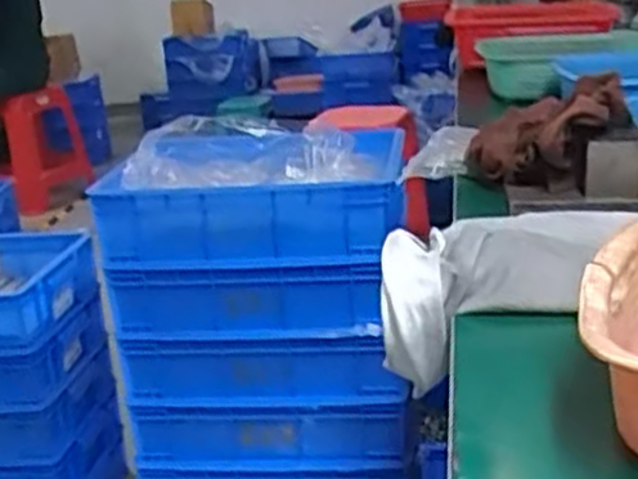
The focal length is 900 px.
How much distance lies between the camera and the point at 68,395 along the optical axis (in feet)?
5.12

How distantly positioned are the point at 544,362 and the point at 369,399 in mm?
620

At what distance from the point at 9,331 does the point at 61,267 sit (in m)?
0.16

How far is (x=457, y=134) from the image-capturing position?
1.14m

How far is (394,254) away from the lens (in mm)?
702

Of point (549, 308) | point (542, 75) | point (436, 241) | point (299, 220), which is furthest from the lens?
point (542, 75)

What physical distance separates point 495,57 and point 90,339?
0.87 metres

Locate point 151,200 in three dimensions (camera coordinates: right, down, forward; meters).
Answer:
(-0.212, -0.050, 1.143)

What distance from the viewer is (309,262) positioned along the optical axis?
3.777 ft

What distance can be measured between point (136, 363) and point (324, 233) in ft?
1.06

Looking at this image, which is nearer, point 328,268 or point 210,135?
point 328,268

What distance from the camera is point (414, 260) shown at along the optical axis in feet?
2.27

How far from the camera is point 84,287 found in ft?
5.25

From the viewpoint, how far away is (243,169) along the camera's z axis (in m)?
1.33

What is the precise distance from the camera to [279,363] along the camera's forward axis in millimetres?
1216

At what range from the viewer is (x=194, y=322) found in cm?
120.6

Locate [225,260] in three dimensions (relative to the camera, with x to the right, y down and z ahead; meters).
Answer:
(-0.120, 0.027, 1.160)

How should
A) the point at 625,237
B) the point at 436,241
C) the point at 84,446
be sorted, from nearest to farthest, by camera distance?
the point at 625,237 < the point at 436,241 < the point at 84,446

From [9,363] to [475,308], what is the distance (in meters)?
0.99

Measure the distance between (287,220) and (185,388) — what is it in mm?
282

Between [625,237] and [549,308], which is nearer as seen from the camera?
[625,237]

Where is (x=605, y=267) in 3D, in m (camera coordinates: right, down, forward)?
(0.167, 0.016, 0.519)

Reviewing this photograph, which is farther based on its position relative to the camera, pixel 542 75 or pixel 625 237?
pixel 542 75
